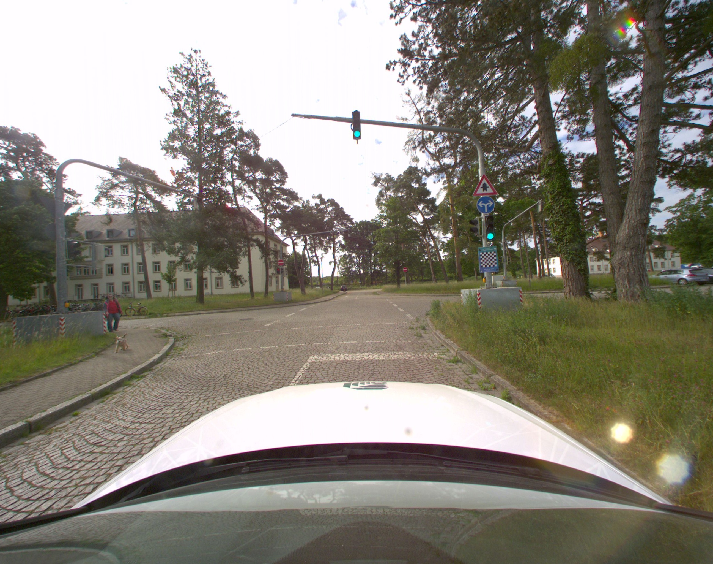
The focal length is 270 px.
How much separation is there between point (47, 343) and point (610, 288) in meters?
16.3

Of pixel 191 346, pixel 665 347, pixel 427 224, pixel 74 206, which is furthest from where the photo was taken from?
pixel 427 224

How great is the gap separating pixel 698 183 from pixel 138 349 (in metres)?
19.1

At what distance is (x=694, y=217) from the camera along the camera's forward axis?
230 feet

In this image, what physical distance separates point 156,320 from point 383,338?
52.1 ft

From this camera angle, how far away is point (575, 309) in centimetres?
690

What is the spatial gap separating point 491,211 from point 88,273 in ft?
242

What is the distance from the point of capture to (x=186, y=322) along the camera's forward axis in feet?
47.5

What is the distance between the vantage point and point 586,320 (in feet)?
19.5

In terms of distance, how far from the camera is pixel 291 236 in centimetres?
2664

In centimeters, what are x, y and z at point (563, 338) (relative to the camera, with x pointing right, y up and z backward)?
(363, -103, -480)

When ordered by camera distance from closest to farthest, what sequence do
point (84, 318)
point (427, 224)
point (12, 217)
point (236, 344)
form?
point (236, 344)
point (84, 318)
point (12, 217)
point (427, 224)

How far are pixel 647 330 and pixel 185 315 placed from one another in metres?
22.9

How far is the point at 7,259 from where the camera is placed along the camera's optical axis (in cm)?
2022

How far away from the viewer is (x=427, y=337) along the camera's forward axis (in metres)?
7.32

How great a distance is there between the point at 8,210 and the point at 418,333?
3220 centimetres

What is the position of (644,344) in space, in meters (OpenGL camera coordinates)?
(4.62, -1.03, -4.36)

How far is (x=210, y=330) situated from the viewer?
36.5ft

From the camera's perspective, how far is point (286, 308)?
66.9 ft

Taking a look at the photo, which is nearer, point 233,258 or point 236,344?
point 236,344

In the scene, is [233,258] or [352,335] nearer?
[352,335]

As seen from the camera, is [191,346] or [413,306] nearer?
[191,346]

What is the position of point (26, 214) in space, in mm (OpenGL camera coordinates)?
(-26170, 5093, -20818)
